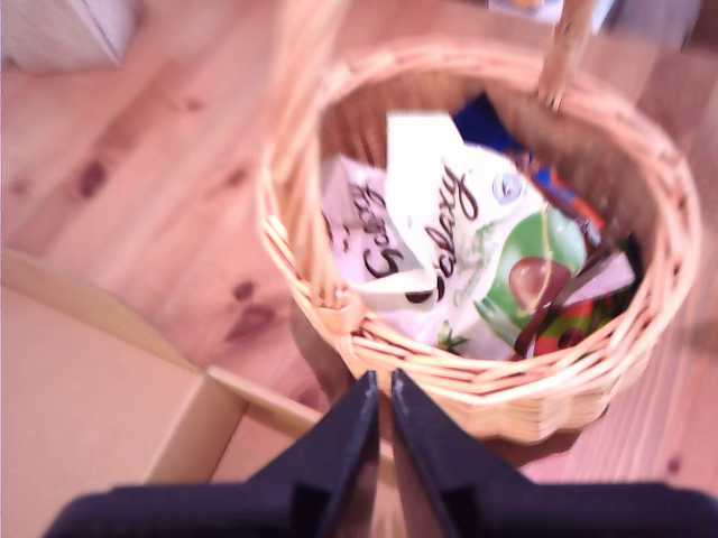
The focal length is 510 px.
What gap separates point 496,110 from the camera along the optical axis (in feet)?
0.913

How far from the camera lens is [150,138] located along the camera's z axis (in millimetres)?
457

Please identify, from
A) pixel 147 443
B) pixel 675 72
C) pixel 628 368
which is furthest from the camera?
pixel 675 72

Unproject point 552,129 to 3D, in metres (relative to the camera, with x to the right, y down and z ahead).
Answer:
(0.098, -0.077, 0.269)

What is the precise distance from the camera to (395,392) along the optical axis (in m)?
0.115

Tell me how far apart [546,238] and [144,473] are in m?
0.229

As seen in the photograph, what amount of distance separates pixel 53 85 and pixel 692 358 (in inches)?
23.64

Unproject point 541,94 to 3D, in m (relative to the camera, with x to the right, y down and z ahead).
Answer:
(0.089, -0.092, 0.259)

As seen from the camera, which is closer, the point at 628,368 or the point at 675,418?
the point at 628,368

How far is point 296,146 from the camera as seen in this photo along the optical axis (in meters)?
0.185

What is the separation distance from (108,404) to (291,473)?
0.244 meters

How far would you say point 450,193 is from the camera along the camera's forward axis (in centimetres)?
23.8

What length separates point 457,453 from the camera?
87 millimetres

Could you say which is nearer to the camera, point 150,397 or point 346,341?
point 346,341

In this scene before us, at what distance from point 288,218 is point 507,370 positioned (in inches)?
4.18

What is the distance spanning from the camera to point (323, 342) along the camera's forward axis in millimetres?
343

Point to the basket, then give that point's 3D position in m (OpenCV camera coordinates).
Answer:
(471, 371), at (0.043, 0.039, 0.206)

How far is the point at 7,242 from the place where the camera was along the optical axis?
16.98 inches

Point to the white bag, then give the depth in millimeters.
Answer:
(460,248), 231 millimeters
